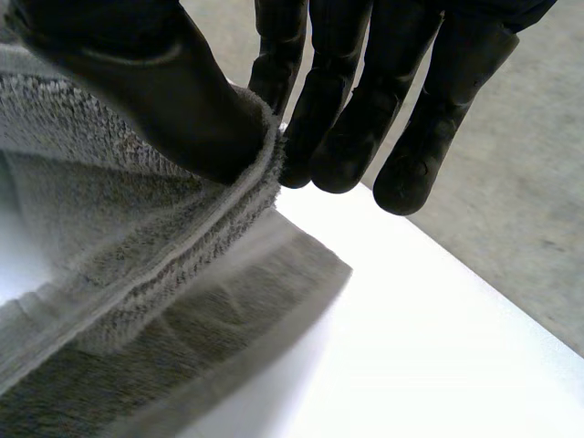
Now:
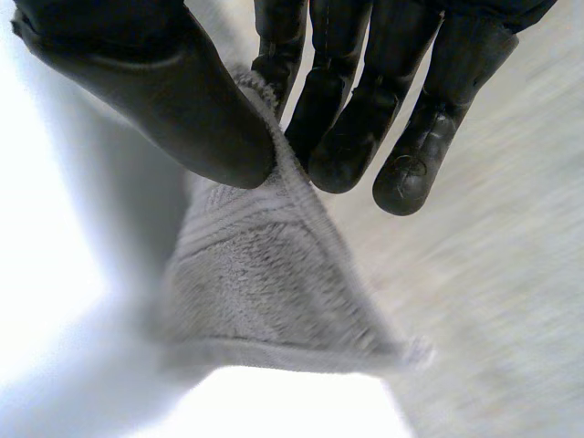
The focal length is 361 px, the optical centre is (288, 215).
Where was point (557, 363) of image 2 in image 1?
out of view
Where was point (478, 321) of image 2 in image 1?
[533, 169]
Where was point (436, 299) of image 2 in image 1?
[489, 167]
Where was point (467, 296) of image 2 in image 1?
[515, 152]
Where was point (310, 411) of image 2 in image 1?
[424, 288]
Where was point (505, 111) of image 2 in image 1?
out of view
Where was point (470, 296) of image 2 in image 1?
[518, 151]
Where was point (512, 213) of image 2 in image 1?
[531, 63]
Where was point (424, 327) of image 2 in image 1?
[486, 195]
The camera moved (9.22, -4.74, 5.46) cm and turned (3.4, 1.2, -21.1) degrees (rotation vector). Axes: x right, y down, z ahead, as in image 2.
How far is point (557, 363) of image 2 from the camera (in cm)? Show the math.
Same point in image 1: out of view, so can't triangulate
Depth by eye ≈ 44.7 cm
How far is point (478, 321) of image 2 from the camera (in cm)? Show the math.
Same point in image 1: (533, 169)
Lens distortion: small
Without the rotation = (533, 169) rotated by (-3.4, -1.2, 21.1) degrees = (519, 279)
Disparity in y = 279 − 321 = -42 px
Pixels from centre = 279 − 215 = 64 px
Depth = (focal length × move down − pixels from centre × move ahead) ÷ disparity = (361 × (-4.74) − 64 × 5.46) ÷ (-42) = (-1711.14 − 349.44) ÷ (-42) = -2060.58 ÷ (-42) = 49.1 cm
